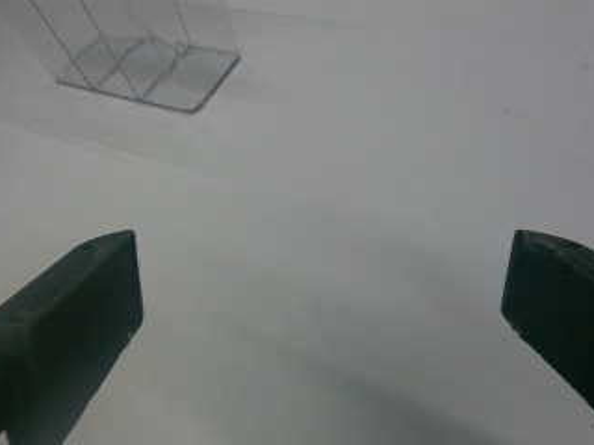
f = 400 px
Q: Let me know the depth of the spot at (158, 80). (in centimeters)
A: 25.9 cm
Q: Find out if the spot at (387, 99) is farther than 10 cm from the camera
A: yep
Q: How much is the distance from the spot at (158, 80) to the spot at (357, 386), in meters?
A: 0.220 m
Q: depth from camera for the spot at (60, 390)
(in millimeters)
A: 64 mm
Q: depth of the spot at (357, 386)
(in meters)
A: 0.142 m
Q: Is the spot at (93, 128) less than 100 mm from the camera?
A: nope
